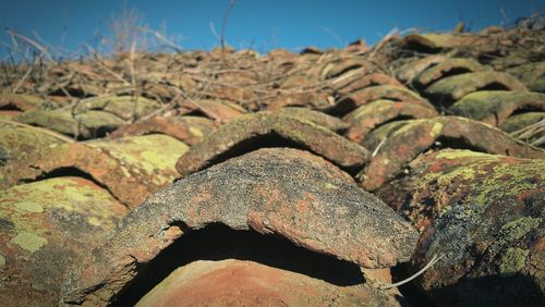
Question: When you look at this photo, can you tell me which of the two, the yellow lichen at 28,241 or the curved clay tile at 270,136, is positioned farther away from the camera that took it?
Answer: curved clay tile

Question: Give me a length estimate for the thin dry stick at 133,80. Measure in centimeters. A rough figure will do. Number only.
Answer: 15

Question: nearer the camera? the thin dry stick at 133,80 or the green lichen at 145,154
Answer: green lichen

